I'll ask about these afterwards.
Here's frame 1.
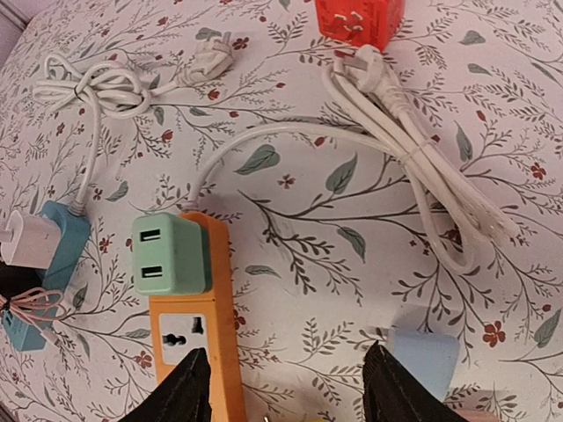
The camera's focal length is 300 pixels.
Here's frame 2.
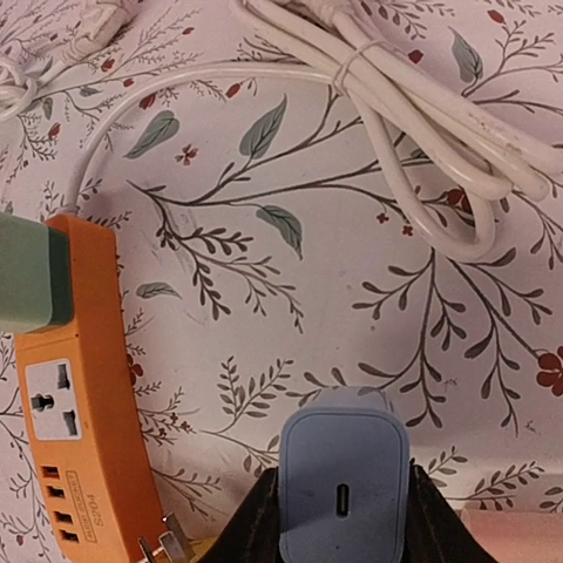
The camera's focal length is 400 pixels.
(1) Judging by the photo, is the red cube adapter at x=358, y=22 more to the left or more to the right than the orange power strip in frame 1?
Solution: right
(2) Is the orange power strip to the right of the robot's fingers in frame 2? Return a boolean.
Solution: false
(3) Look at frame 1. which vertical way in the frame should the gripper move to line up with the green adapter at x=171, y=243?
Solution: up
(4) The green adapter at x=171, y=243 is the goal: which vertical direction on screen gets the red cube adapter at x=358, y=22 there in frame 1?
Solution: down
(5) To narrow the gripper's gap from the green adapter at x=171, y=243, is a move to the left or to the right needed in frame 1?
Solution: left
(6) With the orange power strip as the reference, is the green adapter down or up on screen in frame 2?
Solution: up
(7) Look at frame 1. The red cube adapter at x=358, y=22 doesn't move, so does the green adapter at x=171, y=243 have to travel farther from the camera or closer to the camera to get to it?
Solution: farther
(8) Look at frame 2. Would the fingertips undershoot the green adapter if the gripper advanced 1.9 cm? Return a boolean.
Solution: true
